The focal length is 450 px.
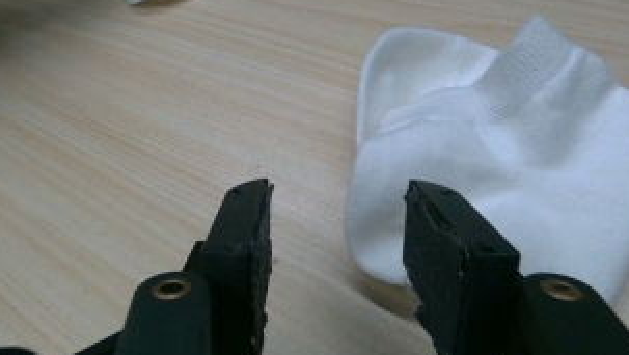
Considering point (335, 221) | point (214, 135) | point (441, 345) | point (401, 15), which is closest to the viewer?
point (441, 345)

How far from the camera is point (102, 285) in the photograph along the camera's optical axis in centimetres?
14.4

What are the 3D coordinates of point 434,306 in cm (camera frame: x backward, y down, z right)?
(-8.2, 2.3, 2.2)

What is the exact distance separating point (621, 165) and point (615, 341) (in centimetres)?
8.9

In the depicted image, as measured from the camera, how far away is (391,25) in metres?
0.199

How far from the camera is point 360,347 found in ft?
0.405

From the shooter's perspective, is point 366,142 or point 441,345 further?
point 366,142

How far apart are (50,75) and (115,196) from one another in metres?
0.090

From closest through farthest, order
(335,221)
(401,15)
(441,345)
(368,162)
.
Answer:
(441,345)
(368,162)
(335,221)
(401,15)

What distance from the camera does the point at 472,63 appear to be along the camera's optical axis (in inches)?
6.46

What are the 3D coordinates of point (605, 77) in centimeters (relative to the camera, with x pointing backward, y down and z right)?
(-13.8, -3.0, 8.7)

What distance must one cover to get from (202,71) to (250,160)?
0.190 ft

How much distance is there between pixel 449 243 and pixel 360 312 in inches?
2.40

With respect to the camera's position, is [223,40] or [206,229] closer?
[206,229]

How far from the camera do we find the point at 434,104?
14.3 centimetres

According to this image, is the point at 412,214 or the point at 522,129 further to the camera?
the point at 522,129

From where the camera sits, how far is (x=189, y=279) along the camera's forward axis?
70 millimetres

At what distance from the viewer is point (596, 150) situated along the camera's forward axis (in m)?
0.132

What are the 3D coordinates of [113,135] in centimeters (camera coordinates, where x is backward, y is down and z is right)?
(-18.3, -1.7, -8.3)

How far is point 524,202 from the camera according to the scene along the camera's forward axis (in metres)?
0.129

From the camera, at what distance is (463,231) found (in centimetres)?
7.6

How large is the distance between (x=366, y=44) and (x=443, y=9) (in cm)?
3.9

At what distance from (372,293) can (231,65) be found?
0.391ft
